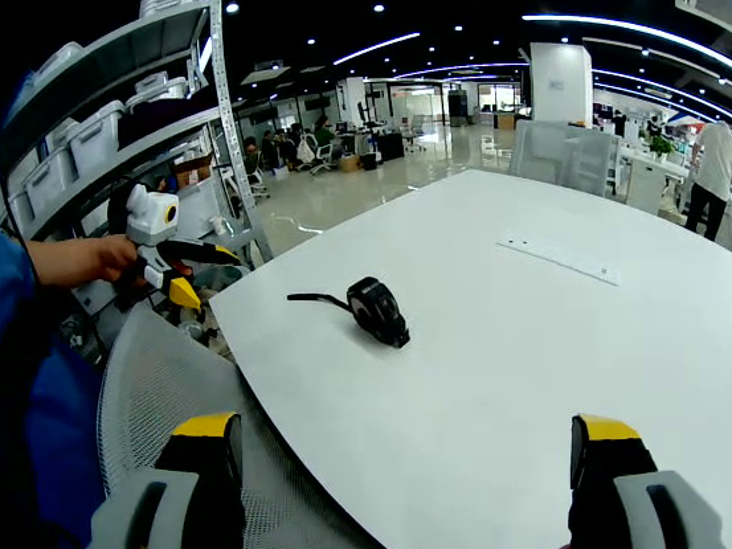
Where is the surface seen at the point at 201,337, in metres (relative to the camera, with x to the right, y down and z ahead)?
(-0.706, 0.257, 1.031)

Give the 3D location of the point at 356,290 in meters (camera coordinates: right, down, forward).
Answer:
(-0.013, 0.023, 0.406)

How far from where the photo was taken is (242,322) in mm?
533

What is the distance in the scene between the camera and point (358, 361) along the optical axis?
39.6 cm

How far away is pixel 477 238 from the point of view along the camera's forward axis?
632mm

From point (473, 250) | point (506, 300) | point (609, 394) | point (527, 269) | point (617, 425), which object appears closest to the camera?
point (617, 425)

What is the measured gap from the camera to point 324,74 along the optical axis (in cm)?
556.1

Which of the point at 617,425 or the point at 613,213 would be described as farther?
the point at 613,213

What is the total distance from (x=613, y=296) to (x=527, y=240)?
0.855ft

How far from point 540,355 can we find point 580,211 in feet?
2.116

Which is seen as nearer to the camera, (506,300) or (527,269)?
(506,300)

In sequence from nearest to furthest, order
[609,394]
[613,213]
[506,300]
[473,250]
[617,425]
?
[617,425] → [609,394] → [506,300] → [473,250] → [613,213]

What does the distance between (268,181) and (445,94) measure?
14.757ft

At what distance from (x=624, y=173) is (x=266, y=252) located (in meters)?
3.310

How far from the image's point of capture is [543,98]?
3.874 m

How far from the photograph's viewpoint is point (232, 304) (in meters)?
0.595

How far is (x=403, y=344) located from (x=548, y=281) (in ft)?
1.017

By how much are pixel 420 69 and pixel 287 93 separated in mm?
3217

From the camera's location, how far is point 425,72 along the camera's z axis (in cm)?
537.5

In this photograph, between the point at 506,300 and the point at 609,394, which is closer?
the point at 609,394

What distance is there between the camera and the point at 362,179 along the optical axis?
424.7cm

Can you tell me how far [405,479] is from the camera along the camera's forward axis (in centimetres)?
24.0

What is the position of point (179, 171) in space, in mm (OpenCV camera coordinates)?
(-900, -493, 1059)
